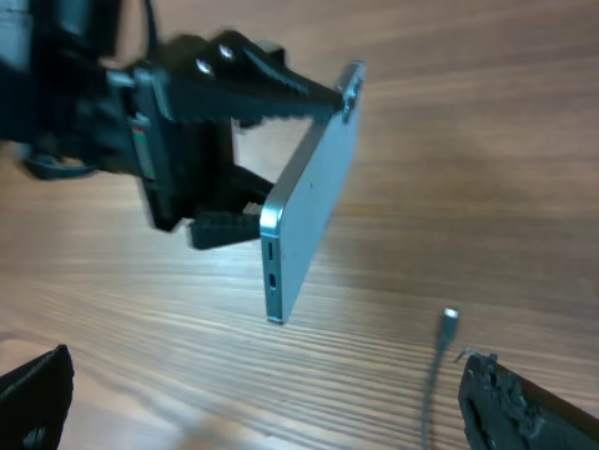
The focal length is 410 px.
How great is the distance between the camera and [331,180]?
218mm

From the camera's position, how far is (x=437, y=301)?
0.395 m

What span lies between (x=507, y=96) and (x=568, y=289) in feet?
0.620

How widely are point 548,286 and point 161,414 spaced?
0.436 metres

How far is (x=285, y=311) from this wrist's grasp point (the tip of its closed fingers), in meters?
0.079

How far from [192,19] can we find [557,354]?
623 millimetres

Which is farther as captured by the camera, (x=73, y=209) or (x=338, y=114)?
(x=73, y=209)

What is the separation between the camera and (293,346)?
43.7 centimetres

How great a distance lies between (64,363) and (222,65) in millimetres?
156

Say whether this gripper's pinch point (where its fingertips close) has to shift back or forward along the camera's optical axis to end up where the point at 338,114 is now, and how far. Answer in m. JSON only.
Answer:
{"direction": "forward", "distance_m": 0.103}

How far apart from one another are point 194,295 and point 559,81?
44.8 cm

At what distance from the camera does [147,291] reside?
20.74 inches

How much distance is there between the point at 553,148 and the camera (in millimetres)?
387

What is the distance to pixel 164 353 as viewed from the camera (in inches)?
19.52

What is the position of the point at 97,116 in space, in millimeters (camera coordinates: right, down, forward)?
(-111, -60, 214)

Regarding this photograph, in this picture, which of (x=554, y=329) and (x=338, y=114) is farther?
(x=554, y=329)

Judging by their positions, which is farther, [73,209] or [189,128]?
[73,209]

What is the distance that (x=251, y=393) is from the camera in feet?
1.455

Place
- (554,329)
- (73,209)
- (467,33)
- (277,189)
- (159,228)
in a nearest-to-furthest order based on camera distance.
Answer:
(277,189) < (159,228) < (554,329) < (467,33) < (73,209)

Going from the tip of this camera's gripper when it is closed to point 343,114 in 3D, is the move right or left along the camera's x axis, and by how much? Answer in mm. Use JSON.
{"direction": "right", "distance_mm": 31}

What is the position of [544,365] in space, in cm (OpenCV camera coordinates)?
(20.4, 11.8, 35.4)

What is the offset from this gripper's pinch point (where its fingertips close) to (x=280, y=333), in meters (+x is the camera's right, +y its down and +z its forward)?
(-0.014, 0.084, 0.351)

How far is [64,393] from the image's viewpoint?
8.9cm

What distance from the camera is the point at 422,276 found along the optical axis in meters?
0.405

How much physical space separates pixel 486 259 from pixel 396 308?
9.4 centimetres

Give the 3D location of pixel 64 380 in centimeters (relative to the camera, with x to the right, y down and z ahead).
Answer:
(-5.4, 3.6, 8.9)

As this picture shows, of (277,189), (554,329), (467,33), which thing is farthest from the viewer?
(467,33)
